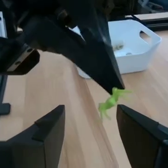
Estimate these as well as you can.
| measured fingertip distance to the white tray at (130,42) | 39.4 centimetres |
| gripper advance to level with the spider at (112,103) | 0.9 centimetres |
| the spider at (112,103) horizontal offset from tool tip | 1.9 centimetres right |
